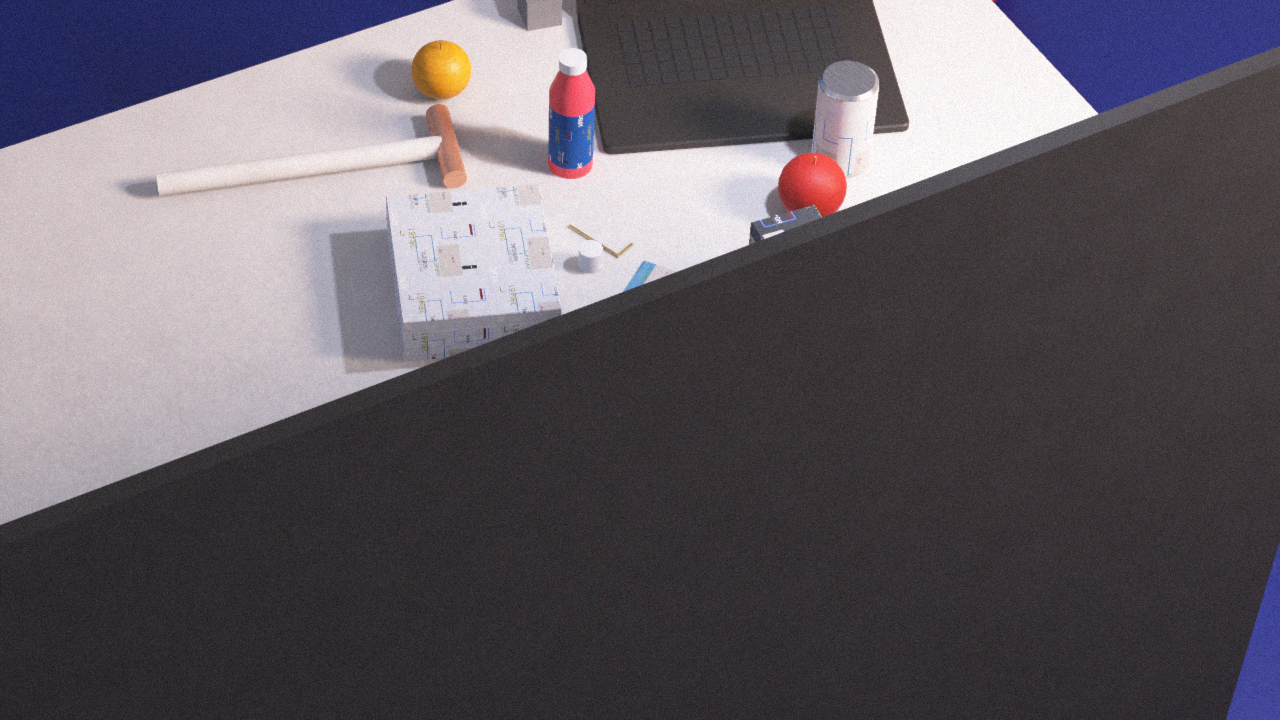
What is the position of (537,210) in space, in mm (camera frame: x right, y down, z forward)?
(-110, -160, 3191)

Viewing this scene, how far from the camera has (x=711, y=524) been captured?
278.9 cm

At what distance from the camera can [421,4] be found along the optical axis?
4.736 metres

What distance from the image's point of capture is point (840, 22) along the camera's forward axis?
11.435 feet

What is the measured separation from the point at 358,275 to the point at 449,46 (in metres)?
0.321

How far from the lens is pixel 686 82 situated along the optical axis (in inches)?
134.17

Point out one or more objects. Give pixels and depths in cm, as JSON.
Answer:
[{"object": "bottle", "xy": [571, 117], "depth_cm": 324.3}, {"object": "can", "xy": [846, 115], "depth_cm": 325.3}]

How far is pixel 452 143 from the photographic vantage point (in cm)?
330.8

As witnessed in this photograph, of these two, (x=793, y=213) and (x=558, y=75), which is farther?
(x=558, y=75)

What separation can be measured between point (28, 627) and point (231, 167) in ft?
3.200

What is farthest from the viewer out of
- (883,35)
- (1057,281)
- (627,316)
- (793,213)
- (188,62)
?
(188,62)

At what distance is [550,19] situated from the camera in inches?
136.78

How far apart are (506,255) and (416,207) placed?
12.0 cm

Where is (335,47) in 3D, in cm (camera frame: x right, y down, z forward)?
(-35.3, -36.2, 344.7)

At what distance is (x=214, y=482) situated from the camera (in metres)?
2.387

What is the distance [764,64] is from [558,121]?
0.304m

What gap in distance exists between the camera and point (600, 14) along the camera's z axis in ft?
11.427

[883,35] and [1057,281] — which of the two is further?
[883,35]
